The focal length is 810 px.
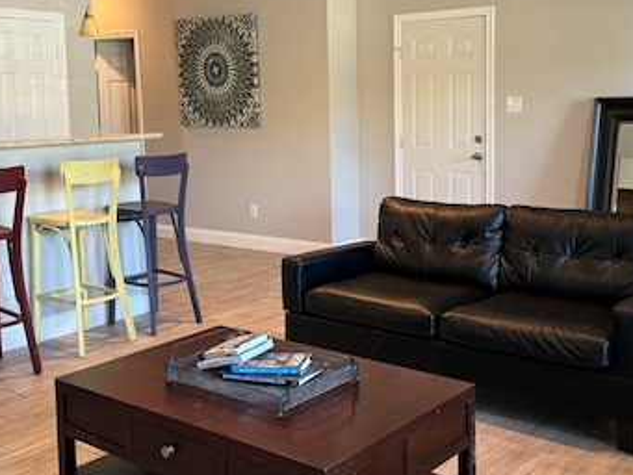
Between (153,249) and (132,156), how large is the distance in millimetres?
620

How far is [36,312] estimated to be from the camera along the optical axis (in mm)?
4549

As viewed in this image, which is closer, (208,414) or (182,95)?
(208,414)

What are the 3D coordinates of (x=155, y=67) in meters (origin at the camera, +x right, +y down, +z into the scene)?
(-1.55, -1.64, 7.81)

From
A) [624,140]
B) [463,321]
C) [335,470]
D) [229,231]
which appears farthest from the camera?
[229,231]

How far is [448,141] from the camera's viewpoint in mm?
6363

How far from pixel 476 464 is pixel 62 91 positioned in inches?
197

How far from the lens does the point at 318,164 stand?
6.81 meters

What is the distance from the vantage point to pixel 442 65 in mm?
6293

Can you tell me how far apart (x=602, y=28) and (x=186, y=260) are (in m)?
3.19

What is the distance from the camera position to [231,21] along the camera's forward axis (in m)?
7.09

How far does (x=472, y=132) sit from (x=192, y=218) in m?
2.97

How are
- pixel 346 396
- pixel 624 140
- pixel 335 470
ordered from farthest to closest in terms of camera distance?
pixel 624 140
pixel 346 396
pixel 335 470

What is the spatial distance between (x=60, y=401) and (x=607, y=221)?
89.6 inches

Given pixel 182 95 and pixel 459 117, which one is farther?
pixel 182 95

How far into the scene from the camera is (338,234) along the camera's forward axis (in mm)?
6879

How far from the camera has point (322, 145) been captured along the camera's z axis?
676 centimetres

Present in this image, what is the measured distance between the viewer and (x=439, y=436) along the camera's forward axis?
93.2 inches

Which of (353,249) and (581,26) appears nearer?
(353,249)

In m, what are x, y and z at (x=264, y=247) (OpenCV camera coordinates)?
(-0.46, 0.08, 7.26)

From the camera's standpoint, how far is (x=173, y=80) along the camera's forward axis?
7679 mm

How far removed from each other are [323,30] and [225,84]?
118 centimetres

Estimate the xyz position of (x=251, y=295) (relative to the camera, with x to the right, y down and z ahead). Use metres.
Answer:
(-0.43, 0.39, 5.52)
